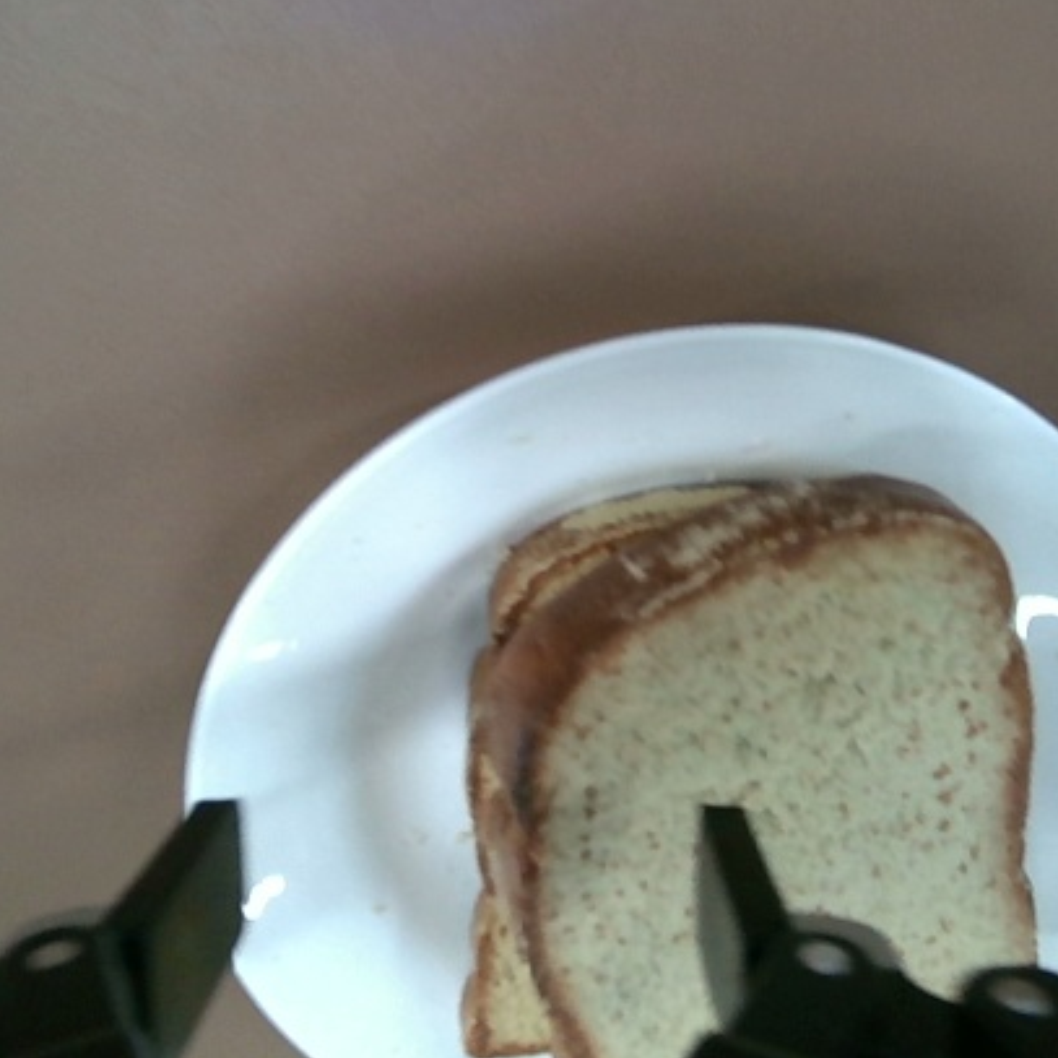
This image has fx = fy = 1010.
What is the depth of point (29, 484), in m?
0.22
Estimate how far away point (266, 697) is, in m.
0.20
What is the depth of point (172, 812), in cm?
24.9
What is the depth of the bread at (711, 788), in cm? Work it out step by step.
Actual span: about 10.9 cm
Opposite edges: (488, 867), (1025, 678)
Span in pixels = sqrt((1025 - 488)^2 + (867 - 678)^2) = 569 px
Depth = focal length * actual span / span in pixels = 1010 * 10.9 / 569 = 19.3 cm
